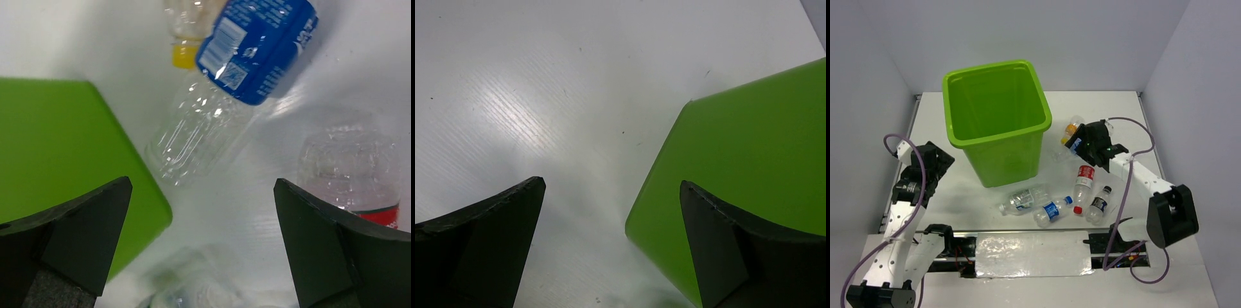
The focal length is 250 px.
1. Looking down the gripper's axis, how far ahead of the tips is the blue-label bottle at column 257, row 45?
6.7 centimeters in the pointing direction.
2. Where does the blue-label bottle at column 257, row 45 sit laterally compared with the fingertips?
Close to 3.3 centimeters right.
